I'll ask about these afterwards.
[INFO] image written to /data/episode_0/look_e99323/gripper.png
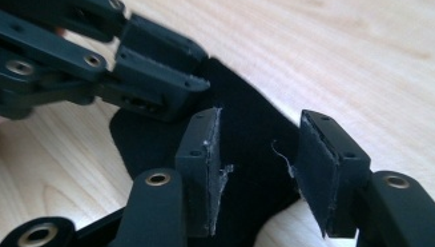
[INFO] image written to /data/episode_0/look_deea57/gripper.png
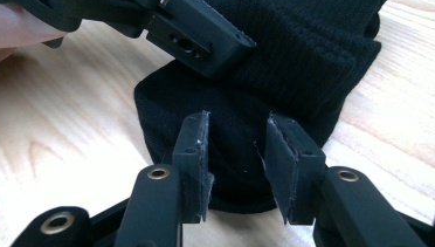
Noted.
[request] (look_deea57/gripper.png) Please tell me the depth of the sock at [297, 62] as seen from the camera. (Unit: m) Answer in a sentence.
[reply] The distance from the camera to the sock at [297, 62] is 0.102m.
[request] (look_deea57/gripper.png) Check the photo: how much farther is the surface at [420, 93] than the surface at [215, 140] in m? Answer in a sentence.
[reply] With the surface at [215, 140] set to zero depth, the surface at [420, 93] sits at 0.027m.
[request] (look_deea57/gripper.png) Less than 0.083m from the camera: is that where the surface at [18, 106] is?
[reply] nope
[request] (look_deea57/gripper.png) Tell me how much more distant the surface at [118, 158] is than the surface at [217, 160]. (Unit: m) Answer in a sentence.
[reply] The extra depth of the surface at [118, 158] over the surface at [217, 160] is 0.021m.
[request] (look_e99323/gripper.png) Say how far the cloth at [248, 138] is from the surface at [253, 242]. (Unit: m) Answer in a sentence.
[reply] Taking depth into account, the cloth at [248, 138] and the surface at [253, 242] are 0.047m apart.
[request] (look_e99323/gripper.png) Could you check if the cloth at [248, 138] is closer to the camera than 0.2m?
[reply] yep
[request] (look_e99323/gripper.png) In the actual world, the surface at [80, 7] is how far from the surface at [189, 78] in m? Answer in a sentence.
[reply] The estimated distance from the surface at [189, 78] to the surface at [80, 7] is 0.065m.
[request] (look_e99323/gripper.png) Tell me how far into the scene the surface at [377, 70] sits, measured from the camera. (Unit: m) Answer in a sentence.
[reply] From the lens, the surface at [377, 70] is about 0.181m away.
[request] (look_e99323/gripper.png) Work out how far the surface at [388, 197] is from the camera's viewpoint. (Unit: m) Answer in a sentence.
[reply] The estimated depth of the surface at [388, 197] from the camera is 0.061m.
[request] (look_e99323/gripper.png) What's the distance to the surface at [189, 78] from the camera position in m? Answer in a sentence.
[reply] Relative to the camera, the surface at [189, 78] sits at a depth of 0.113m.
